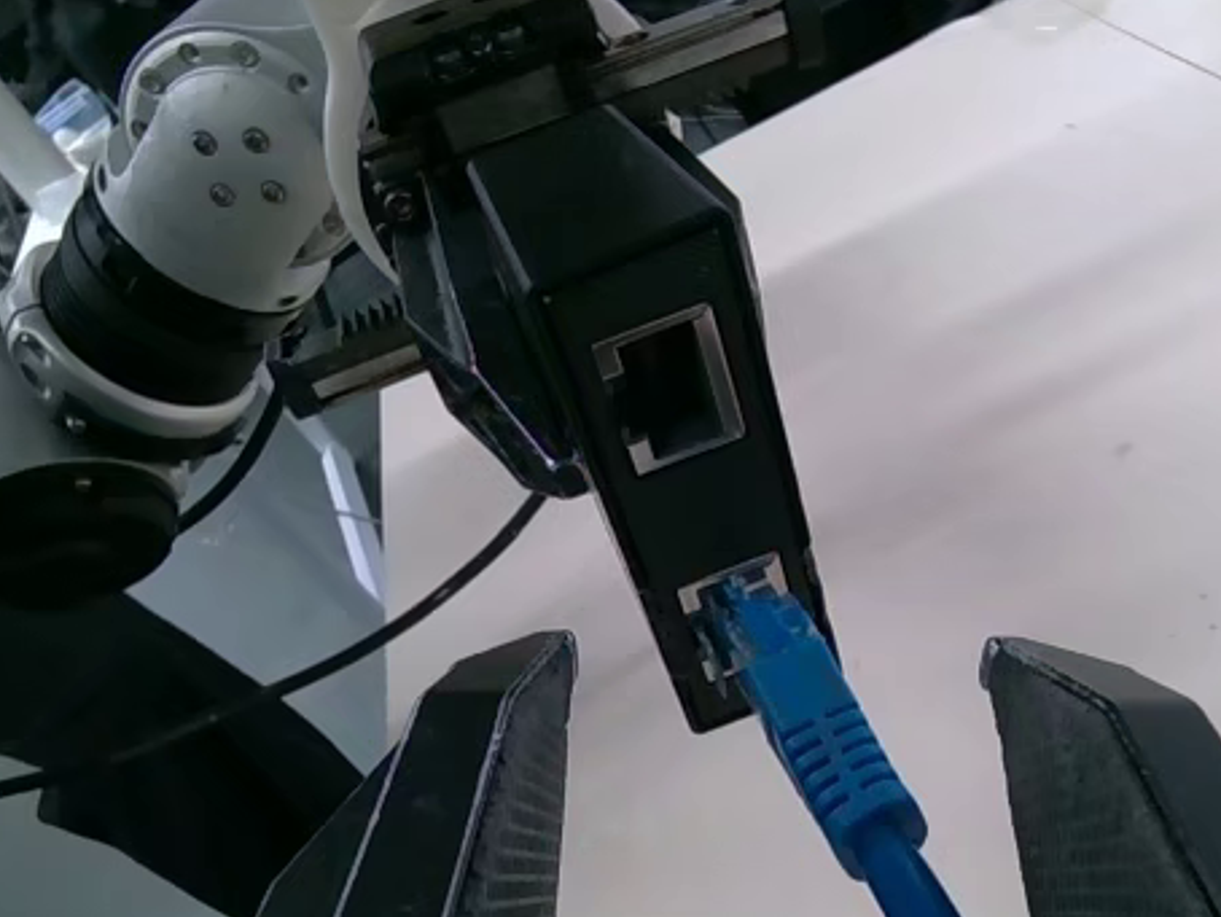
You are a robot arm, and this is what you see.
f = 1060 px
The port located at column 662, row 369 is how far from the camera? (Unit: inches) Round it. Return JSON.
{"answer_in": 4}
